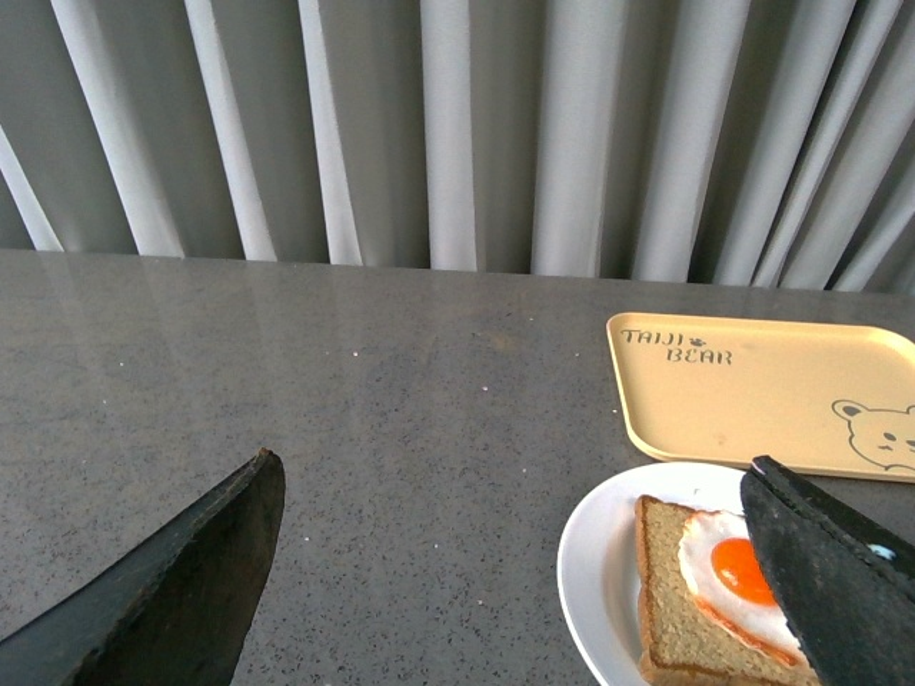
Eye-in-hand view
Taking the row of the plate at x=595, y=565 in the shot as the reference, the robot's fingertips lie above it.
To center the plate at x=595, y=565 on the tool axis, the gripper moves 2.9 in right and 8.2 in down.
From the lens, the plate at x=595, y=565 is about 13.2 in away.
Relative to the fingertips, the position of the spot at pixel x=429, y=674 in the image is lower.
